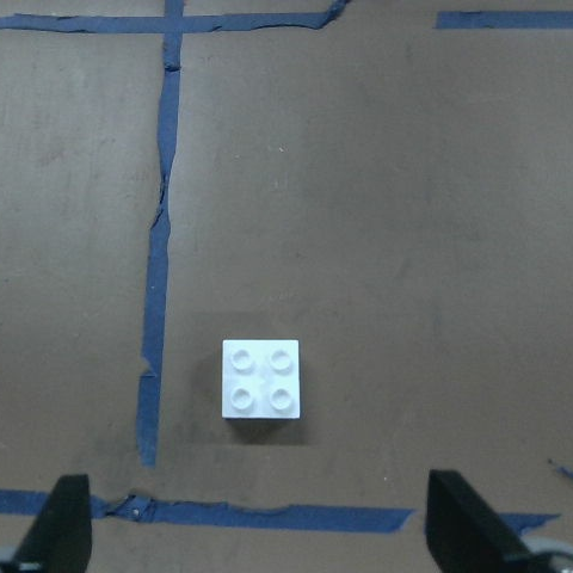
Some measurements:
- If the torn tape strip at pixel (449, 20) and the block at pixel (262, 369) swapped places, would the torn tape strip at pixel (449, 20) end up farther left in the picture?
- yes
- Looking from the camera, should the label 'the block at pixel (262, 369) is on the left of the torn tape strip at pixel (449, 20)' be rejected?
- no
